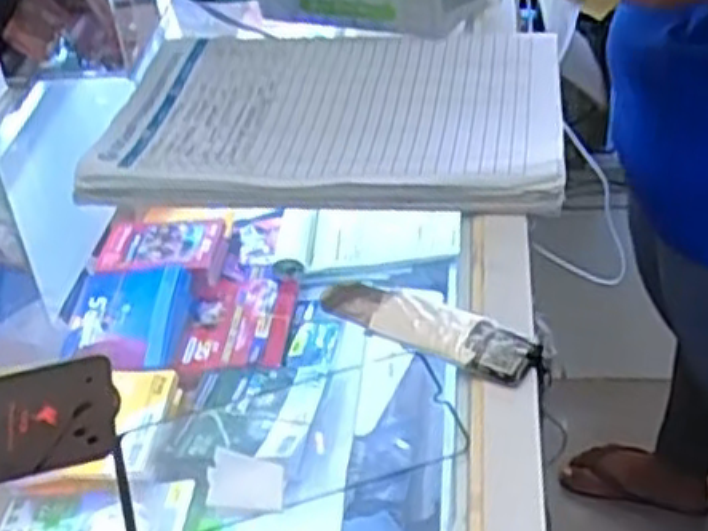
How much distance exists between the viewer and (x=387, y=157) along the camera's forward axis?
610 millimetres

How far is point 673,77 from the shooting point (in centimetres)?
101.4

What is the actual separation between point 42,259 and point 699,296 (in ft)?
2.39

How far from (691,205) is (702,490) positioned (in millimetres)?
851

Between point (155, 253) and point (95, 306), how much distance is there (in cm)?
9.3

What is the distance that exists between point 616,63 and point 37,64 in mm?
595

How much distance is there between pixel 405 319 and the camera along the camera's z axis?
503 millimetres

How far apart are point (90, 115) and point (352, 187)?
0.32 meters

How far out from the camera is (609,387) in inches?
78.61

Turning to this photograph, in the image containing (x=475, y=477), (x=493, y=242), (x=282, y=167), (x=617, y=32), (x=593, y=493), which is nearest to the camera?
(x=475, y=477)

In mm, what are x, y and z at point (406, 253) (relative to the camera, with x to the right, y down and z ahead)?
(48, -11, 916)

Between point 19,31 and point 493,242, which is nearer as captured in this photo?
point 493,242

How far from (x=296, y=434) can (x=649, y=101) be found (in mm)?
543

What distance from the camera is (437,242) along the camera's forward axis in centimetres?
89.5

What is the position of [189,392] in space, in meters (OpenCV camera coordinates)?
(-0.143, 0.110, 0.862)

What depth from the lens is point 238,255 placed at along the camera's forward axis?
1.02 metres

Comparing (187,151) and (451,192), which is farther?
(187,151)

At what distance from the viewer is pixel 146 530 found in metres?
0.74

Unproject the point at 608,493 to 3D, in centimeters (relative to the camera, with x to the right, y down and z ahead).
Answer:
(45.5, 40.8, 178.4)

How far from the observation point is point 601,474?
1788 mm

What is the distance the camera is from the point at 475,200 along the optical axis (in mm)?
580

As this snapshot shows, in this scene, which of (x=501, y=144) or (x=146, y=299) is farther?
(x=146, y=299)

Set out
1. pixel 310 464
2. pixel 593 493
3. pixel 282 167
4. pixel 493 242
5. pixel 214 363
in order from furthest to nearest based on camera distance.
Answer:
pixel 593 493
pixel 214 363
pixel 310 464
pixel 282 167
pixel 493 242
